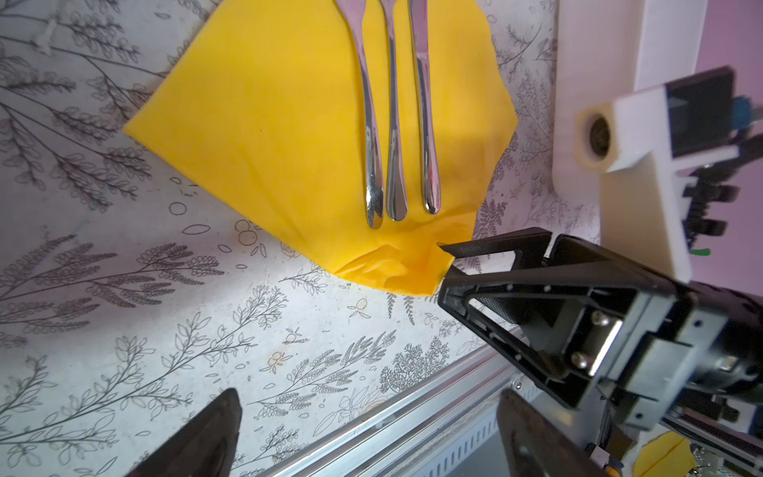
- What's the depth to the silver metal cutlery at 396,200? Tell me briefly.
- About 18.5 cm from the camera.
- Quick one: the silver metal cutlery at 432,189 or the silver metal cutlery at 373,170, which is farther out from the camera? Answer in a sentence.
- The silver metal cutlery at 432,189 is more distant.
